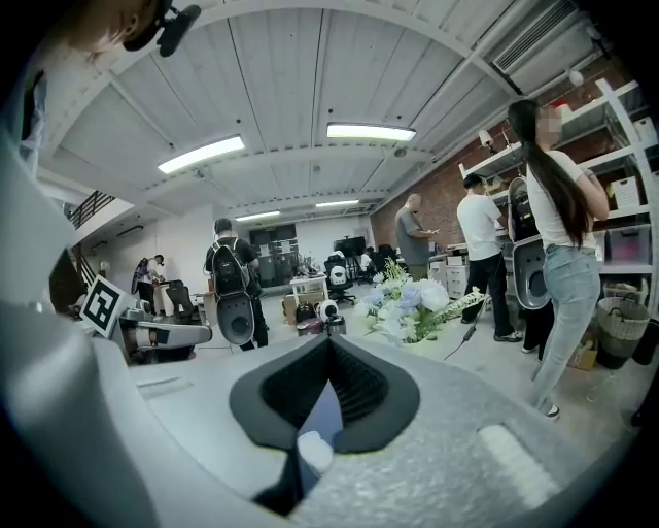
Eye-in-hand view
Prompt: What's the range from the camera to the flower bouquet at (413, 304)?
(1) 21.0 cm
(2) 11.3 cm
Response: 1

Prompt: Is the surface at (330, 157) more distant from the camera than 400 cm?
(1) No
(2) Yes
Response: 1

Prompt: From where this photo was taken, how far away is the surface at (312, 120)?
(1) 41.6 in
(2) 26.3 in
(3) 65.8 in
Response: 3

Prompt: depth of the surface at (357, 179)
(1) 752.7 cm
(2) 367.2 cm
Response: 2

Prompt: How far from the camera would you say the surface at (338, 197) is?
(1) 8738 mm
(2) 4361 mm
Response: 2

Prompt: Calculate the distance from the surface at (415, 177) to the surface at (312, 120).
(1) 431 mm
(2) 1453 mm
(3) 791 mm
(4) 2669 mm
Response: 4

